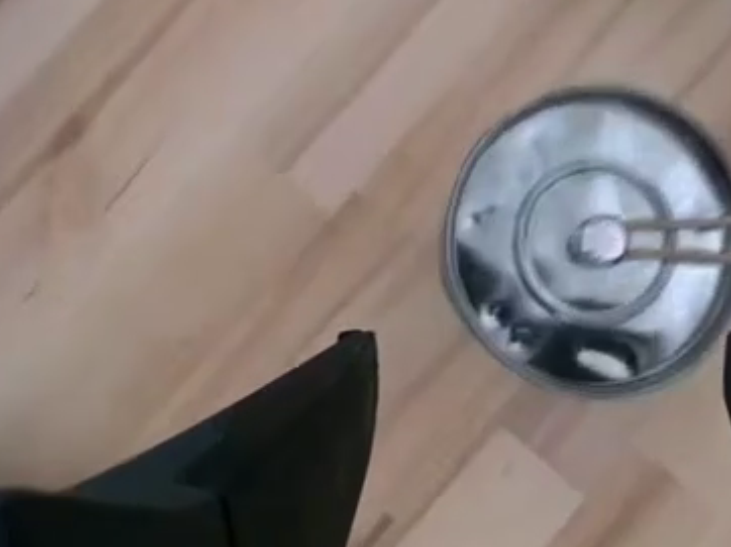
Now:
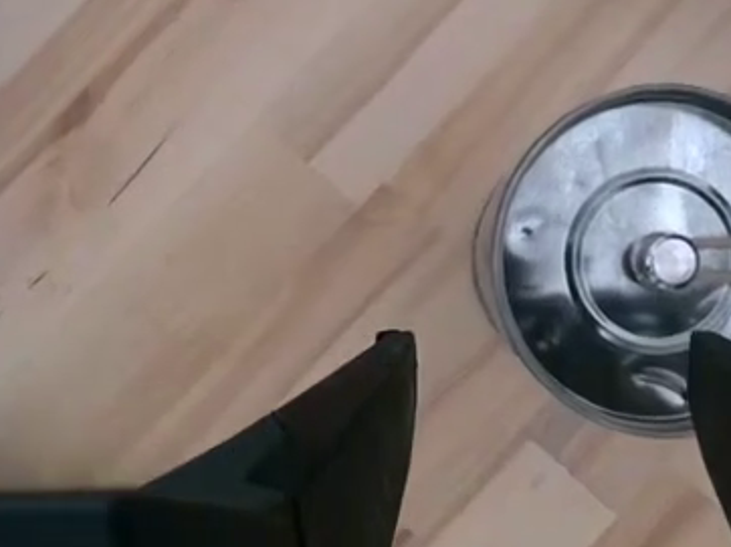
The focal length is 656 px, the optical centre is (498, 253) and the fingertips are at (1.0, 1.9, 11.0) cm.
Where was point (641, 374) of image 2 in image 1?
[590, 349]
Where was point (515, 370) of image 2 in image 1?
[483, 358]
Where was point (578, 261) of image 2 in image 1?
[524, 247]
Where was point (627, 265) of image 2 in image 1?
[569, 248]
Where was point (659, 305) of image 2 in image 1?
[600, 283]
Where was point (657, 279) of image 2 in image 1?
[594, 257]
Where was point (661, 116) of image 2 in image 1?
[594, 112]
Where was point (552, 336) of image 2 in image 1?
[505, 315]
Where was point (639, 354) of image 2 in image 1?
[586, 330]
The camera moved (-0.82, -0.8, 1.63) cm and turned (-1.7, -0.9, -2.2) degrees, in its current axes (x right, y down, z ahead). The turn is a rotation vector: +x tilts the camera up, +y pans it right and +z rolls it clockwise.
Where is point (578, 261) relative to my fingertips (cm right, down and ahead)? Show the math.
In image 1: (524, 247)
Lens distortion: small
Without the rotation = (524, 247) rotated by (1.7, 0.9, 2.2) degrees = (535, 229)
Shift in x = 535 - 578 = -43 px
Pixels from centre = 535 - 498 = 37 px
Depth = (focal length · move right - pixels from centre · move ahead) / shift = (656 · (-0.82) - 37 · 1.63) / (-43) = (-537.92 - 60.31) / (-43) = -598.23 / (-43) = 13.9 cm
Right of the camera = (x - centre x) · depth / focal length = (578 - 498) · 13.9 / 656 = 1.7 cm
Down from the camera = (y - centre y) · depth / focal length = (261 - 253) · 13.9 / 656 = 0.2 cm
Offset = (right, down, depth) - fingertips = (1.7, 0.2, 13.9) - (1.0, 1.9, 11.0) = (0.7, -1.7, 2.9) cm
Would the fingertips close on that exact spot? no
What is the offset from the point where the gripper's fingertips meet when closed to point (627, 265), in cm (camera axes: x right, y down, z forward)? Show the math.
In image 1: (569, 248)
Lens distortion: small
Without the rotation = (569, 248) rotated by (1.7, 0.9, 2.2) degrees = (580, 231)
Shift in x = 580 - 627 = -47 px
Pixels from centre = 580 - 498 = 82 px
Depth = (focal length · move right - pixels from centre · move ahead) / shift = (656 · (-0.82) - 82 · 1.63) / (-47) = (-537.92 - 133.66) / (-47) = -671.58 / (-47) = 14.3 cm
Right of the camera = (x - centre x) · depth / focal length = (627 - 498) · 14.3 / 656 = 2.8 cm
Down from the camera = (y - centre y) · depth / focal length = (265 - 253) · 14.3 / 656 = 0.3 cm
Offset = (right, down, depth) - fingertips = (2.8, 0.3, 14.3) - (1.0, 1.9, 11.0) = (1.8, -1.6, 3.3) cm
Would the fingertips close on that exact spot? no
